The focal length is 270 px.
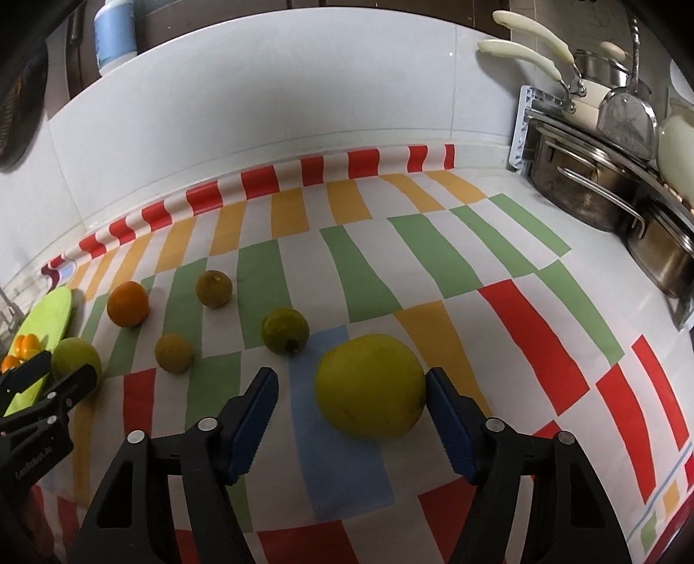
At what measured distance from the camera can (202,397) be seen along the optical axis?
0.446ft

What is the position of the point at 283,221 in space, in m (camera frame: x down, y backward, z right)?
(-0.079, -0.261, -0.069)

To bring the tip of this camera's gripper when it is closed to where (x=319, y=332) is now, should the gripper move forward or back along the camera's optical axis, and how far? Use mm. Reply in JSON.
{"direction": "forward", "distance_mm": 39}

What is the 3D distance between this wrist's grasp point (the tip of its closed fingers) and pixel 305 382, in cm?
3.3

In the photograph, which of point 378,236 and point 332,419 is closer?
point 332,419

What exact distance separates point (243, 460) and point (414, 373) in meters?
0.07

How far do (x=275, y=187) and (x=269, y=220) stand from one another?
7.0cm

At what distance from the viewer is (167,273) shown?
22.0cm

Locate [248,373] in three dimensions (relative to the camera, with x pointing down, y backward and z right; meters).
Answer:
(0.045, -0.148, -0.062)

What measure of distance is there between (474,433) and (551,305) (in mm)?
165

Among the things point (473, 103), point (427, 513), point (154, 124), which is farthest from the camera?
point (473, 103)

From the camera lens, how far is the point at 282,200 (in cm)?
29.6

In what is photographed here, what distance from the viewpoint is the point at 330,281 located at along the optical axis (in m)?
0.20

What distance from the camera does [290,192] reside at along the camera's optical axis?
30.9cm

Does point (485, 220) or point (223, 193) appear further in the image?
point (223, 193)

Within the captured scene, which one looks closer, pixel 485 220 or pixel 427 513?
pixel 427 513

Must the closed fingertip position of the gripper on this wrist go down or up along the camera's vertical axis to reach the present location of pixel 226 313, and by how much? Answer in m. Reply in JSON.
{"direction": "up", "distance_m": 0.025}

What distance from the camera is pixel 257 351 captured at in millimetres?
159

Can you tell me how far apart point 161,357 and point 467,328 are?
0.20 metres

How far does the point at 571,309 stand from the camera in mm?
165

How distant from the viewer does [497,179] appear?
341mm

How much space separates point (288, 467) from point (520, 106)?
52.3 cm

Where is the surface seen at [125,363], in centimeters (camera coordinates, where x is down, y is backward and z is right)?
(5.1, -14.9, -17.7)

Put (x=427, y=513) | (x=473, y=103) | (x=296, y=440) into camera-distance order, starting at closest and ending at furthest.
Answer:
(x=427, y=513) < (x=296, y=440) < (x=473, y=103)

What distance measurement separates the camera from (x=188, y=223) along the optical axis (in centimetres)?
28.3

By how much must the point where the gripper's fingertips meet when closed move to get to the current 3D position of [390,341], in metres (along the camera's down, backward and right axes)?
(-0.018, 0.017, 0.016)

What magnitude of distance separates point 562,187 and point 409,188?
0.775 feet
